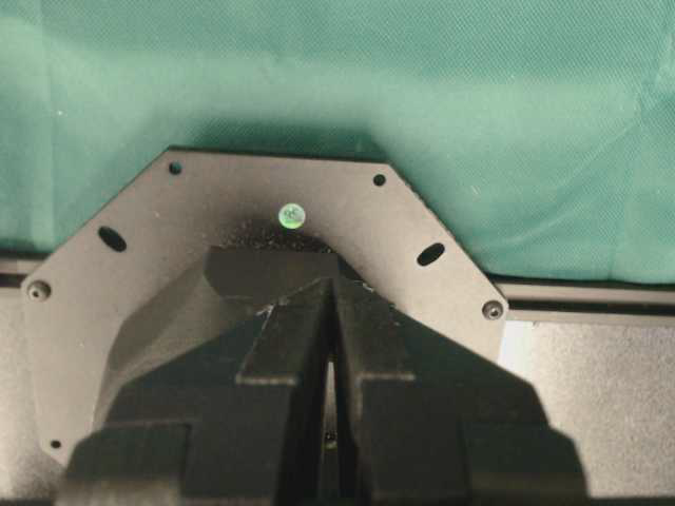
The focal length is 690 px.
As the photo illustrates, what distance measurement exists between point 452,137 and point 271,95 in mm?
79

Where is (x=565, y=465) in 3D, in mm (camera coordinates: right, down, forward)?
(22, 19, 66)

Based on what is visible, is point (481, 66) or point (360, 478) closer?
point (360, 478)

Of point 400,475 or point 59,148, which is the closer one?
point 400,475

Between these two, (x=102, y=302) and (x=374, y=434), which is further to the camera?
(x=102, y=302)

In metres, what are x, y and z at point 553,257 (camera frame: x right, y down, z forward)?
(0.102, -0.002, 0.319)

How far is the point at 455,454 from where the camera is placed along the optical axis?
6.7 cm

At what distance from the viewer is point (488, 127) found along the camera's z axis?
29.1 cm

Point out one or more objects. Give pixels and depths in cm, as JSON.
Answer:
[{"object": "black plate", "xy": [138, 242], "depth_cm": 27.8}]

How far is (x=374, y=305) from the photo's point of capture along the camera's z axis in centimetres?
11.0

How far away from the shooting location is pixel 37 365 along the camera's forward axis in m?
0.299

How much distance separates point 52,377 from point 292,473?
0.257m

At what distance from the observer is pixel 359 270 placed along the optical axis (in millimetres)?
290

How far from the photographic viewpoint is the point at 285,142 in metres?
0.290

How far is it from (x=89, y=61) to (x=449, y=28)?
0.144 meters

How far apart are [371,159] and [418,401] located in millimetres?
216

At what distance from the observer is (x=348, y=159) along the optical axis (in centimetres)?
27.3

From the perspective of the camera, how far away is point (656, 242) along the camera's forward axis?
31.8 cm
